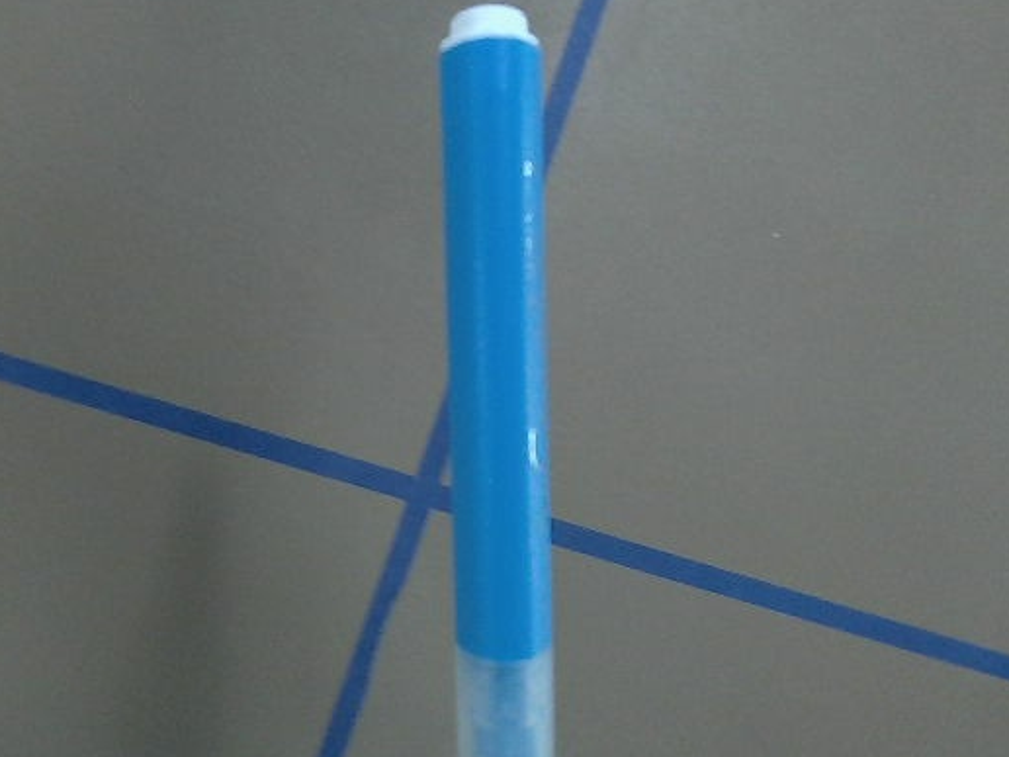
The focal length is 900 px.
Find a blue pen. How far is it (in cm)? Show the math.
Pixel: (489, 55)
Opposite edges: (453, 414), (547, 411)
Apparent span = sqrt((547 - 453)^2 + (414 - 411)^2) = 94 px
True span ≈ 1.4 cm
Depth = focal length * true span / apparent span = 900 * 1.4 / 94 = 13.4 cm
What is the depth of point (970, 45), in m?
0.37
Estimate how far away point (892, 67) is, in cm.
36.8
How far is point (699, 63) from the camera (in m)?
0.36
